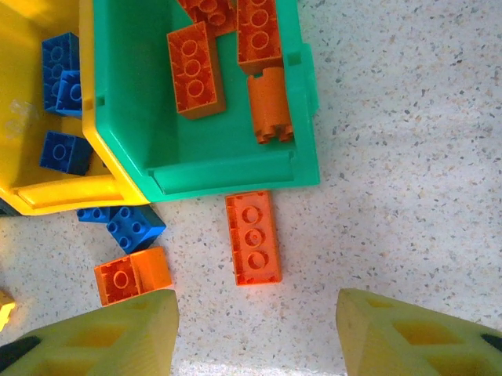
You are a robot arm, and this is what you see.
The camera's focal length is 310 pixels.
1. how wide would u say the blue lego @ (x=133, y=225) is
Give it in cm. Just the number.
3.5
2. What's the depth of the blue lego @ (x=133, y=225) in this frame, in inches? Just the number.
9.1
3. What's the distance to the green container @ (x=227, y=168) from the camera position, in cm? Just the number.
19.0
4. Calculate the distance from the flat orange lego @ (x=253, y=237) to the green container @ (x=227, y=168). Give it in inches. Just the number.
2.2
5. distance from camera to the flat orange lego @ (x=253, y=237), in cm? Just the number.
21.8
